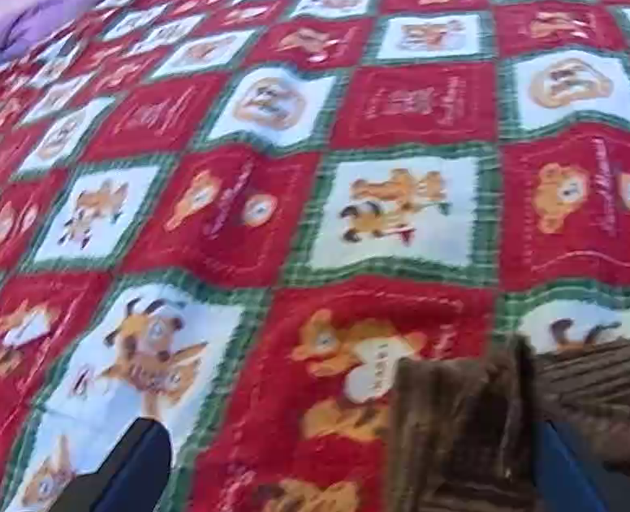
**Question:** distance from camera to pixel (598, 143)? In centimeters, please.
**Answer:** 21.0

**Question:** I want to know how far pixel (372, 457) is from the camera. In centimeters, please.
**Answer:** 15.3

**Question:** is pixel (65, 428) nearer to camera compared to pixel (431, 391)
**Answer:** no

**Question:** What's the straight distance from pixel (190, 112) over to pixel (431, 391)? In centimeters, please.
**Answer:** 26.9

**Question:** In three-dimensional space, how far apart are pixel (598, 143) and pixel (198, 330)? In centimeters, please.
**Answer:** 20.8

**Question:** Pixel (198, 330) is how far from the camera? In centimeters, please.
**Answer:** 21.0

